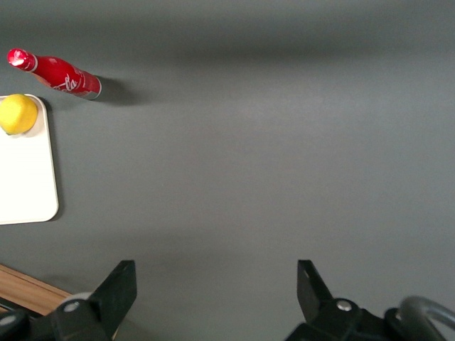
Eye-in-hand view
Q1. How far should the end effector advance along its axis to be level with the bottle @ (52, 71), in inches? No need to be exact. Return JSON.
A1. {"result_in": 12}

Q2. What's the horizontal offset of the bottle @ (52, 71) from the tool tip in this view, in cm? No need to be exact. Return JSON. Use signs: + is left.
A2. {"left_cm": 28}

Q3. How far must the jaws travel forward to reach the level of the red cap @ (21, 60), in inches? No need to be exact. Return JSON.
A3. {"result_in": 10}

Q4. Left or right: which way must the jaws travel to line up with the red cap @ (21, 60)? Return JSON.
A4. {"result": "left"}

